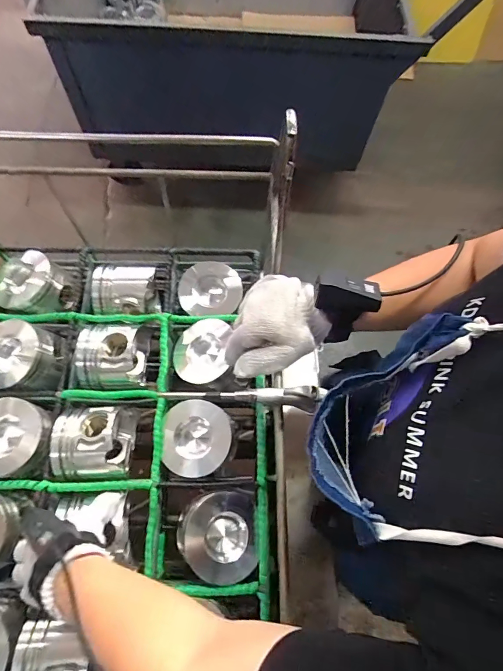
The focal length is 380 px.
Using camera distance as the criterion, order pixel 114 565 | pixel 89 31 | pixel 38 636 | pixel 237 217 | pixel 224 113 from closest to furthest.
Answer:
pixel 114 565
pixel 38 636
pixel 89 31
pixel 224 113
pixel 237 217

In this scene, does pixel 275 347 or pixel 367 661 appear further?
pixel 367 661

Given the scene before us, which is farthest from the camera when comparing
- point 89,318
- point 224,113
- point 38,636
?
point 224,113

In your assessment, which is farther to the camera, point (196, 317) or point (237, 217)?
point (237, 217)

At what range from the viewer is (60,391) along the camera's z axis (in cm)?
57.2

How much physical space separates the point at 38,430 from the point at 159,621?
38.1 centimetres

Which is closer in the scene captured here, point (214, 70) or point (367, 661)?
point (367, 661)

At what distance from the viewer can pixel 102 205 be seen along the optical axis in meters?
1.556

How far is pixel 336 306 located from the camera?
0.408 m

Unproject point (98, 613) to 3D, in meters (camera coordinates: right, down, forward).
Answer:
(-0.126, 0.230, 0.310)

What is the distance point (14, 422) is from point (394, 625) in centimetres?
61.3

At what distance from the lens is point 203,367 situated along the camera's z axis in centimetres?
62.2

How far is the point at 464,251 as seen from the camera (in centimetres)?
41.9

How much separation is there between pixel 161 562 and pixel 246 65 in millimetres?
1248

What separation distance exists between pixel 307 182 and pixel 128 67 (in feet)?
2.735

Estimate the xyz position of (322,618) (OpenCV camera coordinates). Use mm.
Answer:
(99, 393, 521)

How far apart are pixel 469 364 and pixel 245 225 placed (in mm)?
1537

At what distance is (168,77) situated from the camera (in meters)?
1.178

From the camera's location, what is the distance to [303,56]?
3.622ft

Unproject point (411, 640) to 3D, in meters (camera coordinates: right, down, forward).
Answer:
(0.213, 0.406, 0.500)

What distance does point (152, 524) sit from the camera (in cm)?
51.6

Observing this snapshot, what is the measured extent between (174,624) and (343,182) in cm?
182.8

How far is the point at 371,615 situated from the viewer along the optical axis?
0.523 m
